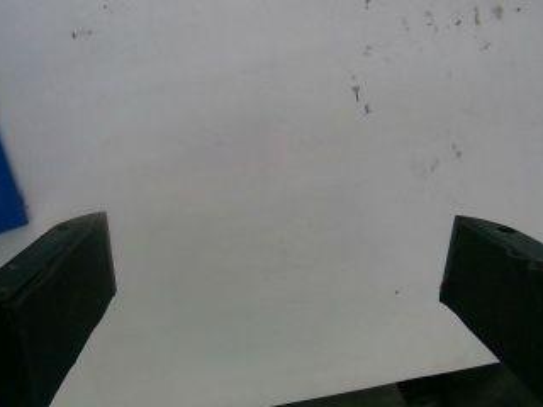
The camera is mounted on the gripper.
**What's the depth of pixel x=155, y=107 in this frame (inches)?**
7.3in

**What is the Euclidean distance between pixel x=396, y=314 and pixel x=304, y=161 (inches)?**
3.9in

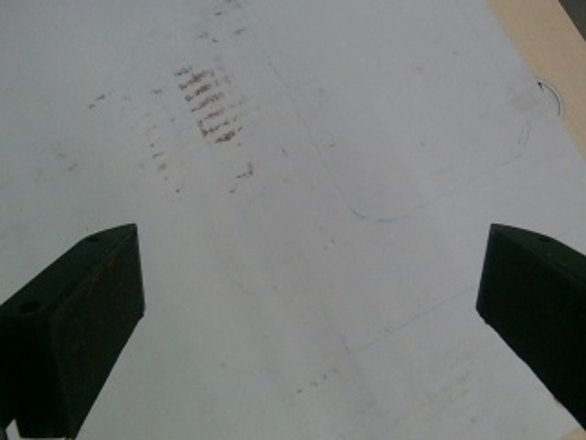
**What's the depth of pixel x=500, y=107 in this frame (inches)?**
13.7in

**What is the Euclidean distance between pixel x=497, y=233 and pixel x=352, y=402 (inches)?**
9.2in

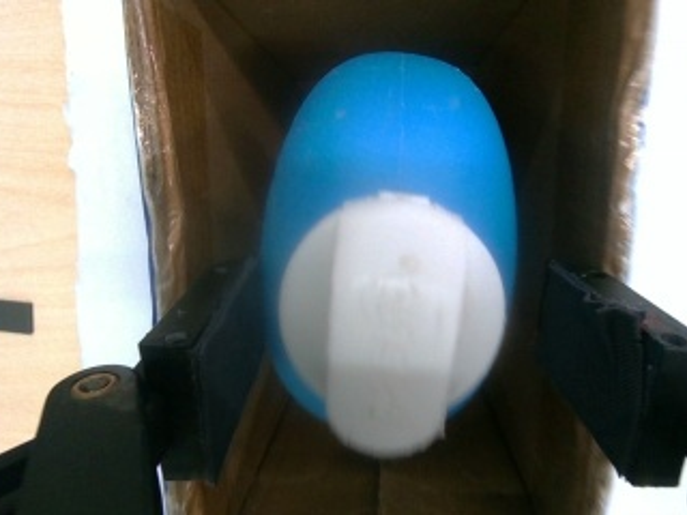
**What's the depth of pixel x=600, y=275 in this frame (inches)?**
3.2in

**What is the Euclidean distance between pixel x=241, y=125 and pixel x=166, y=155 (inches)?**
1.9in

